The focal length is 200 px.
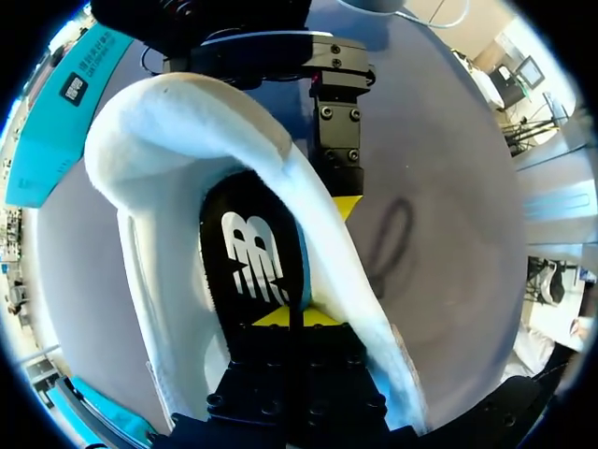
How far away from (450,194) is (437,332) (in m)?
0.13

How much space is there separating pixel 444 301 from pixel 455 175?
12.2 cm

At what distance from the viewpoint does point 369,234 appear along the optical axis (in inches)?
5.47

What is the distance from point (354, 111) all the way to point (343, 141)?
1.6cm

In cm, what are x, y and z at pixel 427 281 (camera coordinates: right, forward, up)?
(11.1, 13.8, -4.4)

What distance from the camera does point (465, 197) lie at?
0.14m

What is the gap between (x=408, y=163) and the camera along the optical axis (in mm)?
143

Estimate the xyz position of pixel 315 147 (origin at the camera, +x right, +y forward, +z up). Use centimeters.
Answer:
(0.8, 8.7, 3.8)

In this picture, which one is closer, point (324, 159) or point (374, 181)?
point (324, 159)

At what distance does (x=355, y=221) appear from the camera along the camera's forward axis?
0.14 m

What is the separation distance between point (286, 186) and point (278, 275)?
7.1cm

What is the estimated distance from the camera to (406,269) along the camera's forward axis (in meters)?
0.14

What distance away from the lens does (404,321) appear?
13.6cm

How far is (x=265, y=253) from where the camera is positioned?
113mm

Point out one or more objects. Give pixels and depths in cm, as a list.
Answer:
- thin black insole (245,253): 11.3 cm

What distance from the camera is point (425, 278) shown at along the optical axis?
0.454 ft

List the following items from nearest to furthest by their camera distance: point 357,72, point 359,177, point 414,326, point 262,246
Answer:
1. point 357,72
2. point 359,177
3. point 262,246
4. point 414,326

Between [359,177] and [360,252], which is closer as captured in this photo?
[359,177]
